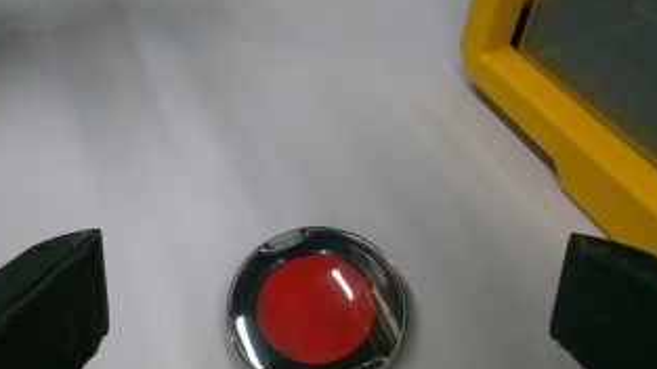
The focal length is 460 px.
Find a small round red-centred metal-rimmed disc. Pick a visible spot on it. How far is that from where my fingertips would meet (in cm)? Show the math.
Where the fingertips would meet: pixel (318, 236), depth ≈ 11.2 cm
Small round red-centred metal-rimmed disc: pixel (315, 309), depth ≈ 15.6 cm
Forward = object depth - fingertip depth = 15.6 - 11.2 = 4.4 cm
Right of the fingertips ≈ 0.3 cm
Down from the fingertips ≈ 2.8 cm
Distance = sqrt(forward^2 + right^2 + down^2) = sqrt(4.4^2 + 0.3^2 + 2.8^2) = 5.2 cm
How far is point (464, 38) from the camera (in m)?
0.207
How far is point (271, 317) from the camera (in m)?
0.156
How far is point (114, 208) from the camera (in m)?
0.199
